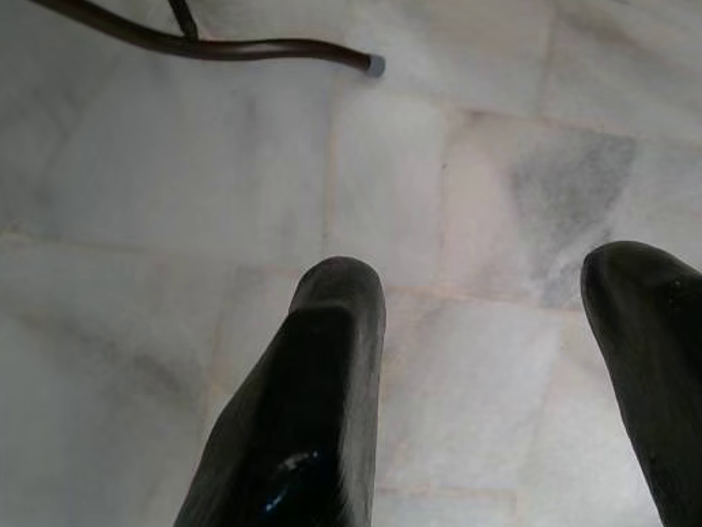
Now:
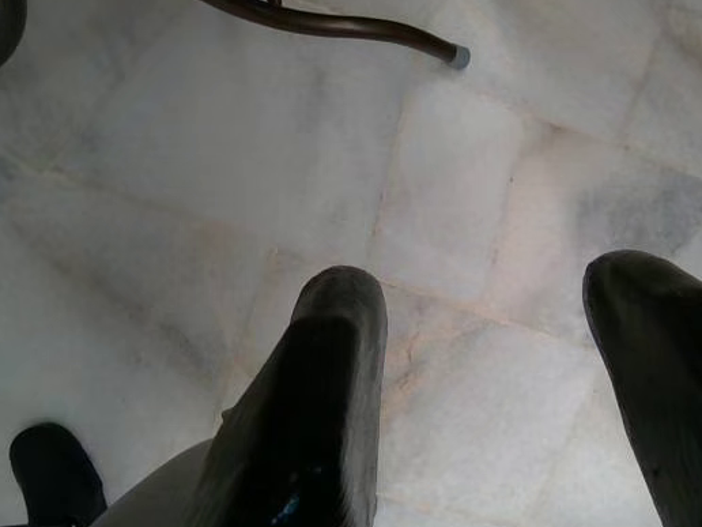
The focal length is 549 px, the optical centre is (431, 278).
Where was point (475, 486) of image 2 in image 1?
[464, 460]
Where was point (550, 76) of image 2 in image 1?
[463, 69]
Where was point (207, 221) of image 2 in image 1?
[165, 253]
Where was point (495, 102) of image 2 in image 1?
[417, 100]
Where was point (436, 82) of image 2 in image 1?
[357, 90]
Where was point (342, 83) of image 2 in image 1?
[272, 107]
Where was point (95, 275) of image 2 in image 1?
[64, 322]
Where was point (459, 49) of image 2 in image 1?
[373, 58]
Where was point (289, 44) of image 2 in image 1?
[217, 80]
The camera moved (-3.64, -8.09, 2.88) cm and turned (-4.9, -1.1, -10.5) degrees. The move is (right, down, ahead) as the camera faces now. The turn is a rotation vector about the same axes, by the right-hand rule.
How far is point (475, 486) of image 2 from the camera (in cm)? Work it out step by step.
Match in image 1: (464, 460)
Lens distortion: small
Corrected for the turn = (464, 460) rotated by (4.9, 1.1, 10.5) degrees = (445, 413)
Parallax in y = 413 - 486 = -73 px
Pixels from centre = 413 - 278 = 135 px
Depth = (focal length · move down - pixels from centre · move ahead) / parallax = (549 · (-8.09) - 135 · 2.88) / (-73) = (-4441.41 - 388.8) / (-73) = -4830.21 / (-73) = 66.2 cm
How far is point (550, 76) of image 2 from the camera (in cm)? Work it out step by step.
Match in image 1: (463, 69)
Lens distortion: small
Corrected for the turn = (463, 69) rotated by (4.9, 1.1, 10.5) degrees = (518, 24)
Parallax in y = 24 - 76 = -52 px
Pixels from centre = 24 - 278 = -254 px
Depth = (focal length · move down - pixels from centre · move ahead) / parallax = (549 · (-8.09) - (-254) · 2.88) / (-52) = (-4441.41 - (-731.52)) / (-52) = -3709.89 / (-52) = 71.3 cm
